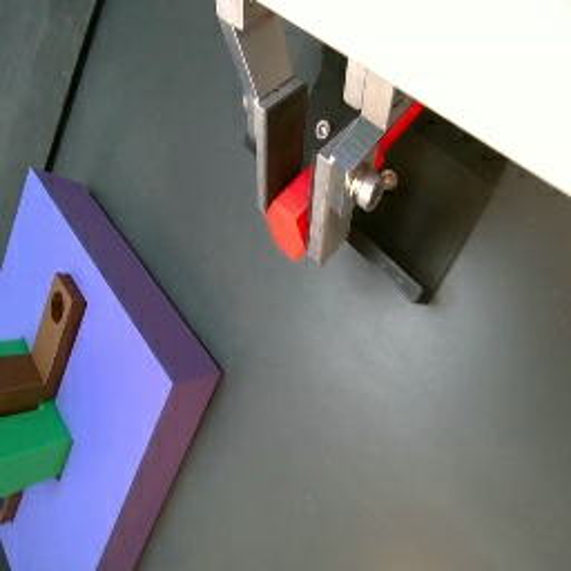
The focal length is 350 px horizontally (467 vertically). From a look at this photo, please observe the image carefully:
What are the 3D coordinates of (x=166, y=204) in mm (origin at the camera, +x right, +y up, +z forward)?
(-99, 56, 308)

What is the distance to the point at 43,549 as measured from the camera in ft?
0.947

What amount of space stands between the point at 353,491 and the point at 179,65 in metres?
0.291

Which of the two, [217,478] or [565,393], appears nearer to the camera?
[565,393]

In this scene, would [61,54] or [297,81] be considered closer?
[297,81]

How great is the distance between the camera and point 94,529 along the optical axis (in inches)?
10.12

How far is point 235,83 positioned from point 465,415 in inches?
9.31

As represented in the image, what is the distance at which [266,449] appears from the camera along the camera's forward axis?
24.9cm

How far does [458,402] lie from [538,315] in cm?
5.2

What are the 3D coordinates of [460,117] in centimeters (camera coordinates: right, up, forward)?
(3.4, 2.4, 6.5)

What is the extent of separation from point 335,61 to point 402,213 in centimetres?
8.5

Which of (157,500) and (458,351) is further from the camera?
(157,500)

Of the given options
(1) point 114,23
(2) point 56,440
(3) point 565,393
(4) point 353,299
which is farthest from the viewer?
(1) point 114,23

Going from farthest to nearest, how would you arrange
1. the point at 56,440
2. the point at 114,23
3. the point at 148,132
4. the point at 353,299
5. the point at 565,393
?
the point at 114,23, the point at 148,132, the point at 56,440, the point at 353,299, the point at 565,393

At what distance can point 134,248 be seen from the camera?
0.326 metres

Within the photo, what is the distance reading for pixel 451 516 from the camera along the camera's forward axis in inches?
7.49

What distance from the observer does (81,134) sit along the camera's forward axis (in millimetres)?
376

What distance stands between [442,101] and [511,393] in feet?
0.521

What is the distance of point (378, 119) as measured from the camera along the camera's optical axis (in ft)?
0.348

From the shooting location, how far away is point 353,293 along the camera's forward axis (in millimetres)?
222

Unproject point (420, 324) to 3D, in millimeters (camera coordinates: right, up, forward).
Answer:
(82, -16, 202)

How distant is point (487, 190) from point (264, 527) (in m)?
0.215

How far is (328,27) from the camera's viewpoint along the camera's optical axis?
0.075m
